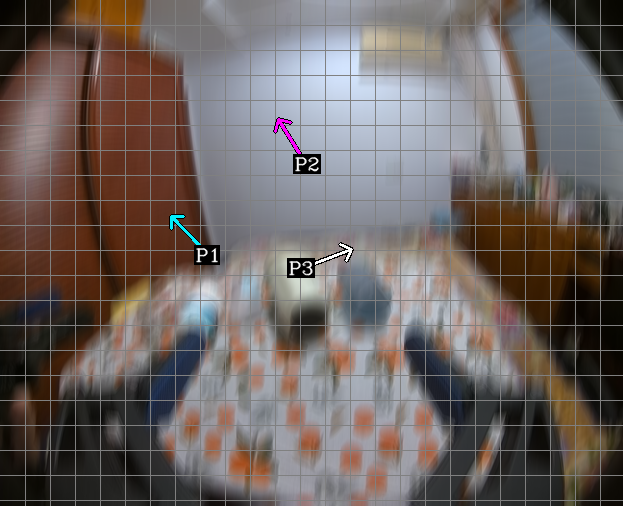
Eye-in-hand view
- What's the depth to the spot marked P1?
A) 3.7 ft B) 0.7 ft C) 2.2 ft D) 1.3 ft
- A
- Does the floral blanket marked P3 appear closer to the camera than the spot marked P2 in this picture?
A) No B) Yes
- B
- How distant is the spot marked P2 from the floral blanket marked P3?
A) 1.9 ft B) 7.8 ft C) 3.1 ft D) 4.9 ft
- D
